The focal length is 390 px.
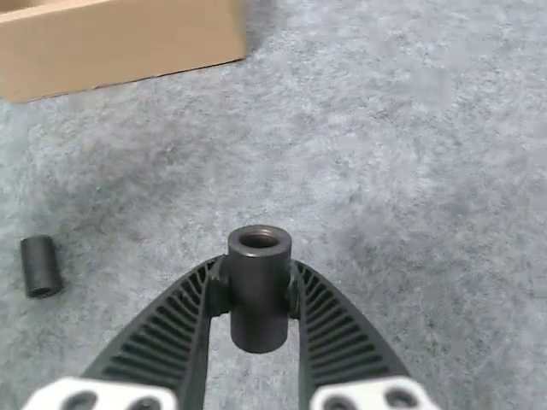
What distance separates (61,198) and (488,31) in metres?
0.317

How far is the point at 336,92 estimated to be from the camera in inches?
10.63

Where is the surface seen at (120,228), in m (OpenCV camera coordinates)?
(-0.092, 0.017, 0.241)

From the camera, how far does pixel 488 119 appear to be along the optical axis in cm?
25.0

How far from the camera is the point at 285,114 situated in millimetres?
266

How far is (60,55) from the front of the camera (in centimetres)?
25.8

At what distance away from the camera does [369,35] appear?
289 millimetres

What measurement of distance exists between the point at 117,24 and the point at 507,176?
10.11 inches

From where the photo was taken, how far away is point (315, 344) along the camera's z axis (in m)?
0.093

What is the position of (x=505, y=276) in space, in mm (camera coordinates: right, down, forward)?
(127, 41, 210)

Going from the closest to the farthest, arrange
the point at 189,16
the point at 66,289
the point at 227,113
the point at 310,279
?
the point at 310,279, the point at 66,289, the point at 189,16, the point at 227,113

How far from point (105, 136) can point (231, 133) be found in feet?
0.290

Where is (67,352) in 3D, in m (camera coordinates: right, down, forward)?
(-0.111, 0.083, 0.213)

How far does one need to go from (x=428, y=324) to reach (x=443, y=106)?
0.141m

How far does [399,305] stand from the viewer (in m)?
0.208

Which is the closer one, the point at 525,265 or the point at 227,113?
the point at 525,265

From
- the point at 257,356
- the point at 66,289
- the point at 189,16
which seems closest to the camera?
the point at 257,356

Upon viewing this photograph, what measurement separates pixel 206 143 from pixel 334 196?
9.3 centimetres

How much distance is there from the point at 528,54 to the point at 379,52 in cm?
10.1

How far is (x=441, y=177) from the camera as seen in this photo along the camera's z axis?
23.7cm

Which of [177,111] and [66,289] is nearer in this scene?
[66,289]

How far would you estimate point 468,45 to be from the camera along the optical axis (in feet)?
0.905
